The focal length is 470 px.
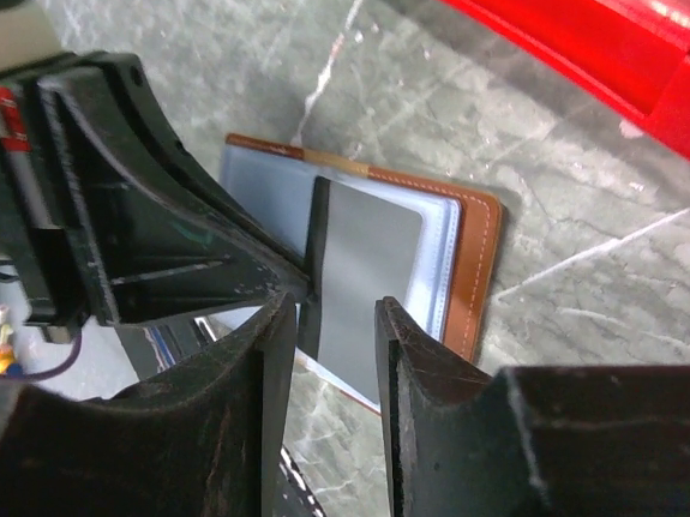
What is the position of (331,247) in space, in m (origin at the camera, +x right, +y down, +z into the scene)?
(-0.005, -0.005, 0.198)

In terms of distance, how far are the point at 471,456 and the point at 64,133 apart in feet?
0.537

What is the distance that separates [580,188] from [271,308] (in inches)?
3.87

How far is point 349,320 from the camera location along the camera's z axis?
0.201 metres

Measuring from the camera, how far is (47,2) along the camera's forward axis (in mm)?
450

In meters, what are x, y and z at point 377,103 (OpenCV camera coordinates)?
(0.013, -0.063, 0.190)

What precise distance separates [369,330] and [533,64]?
115 mm

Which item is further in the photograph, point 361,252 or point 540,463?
point 361,252

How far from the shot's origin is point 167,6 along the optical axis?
0.968 feet

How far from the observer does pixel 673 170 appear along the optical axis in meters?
0.123

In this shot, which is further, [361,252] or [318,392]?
[318,392]

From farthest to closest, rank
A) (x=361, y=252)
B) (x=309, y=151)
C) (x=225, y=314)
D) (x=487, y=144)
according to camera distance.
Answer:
(x=225, y=314), (x=309, y=151), (x=361, y=252), (x=487, y=144)

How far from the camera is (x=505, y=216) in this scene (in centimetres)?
15.8

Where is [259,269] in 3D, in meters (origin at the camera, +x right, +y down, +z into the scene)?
(-0.036, 0.004, 0.200)

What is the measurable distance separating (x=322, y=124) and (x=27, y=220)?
121 mm

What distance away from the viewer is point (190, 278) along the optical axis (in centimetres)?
20.1

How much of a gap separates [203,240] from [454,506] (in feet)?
0.536

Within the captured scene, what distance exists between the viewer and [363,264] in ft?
0.620

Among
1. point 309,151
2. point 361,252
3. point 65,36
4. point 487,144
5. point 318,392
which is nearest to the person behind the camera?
point 487,144

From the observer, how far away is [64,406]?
0.035 metres

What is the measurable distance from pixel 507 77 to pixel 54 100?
0.145 metres

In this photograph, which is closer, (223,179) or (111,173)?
(111,173)

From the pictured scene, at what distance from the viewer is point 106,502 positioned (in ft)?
0.134
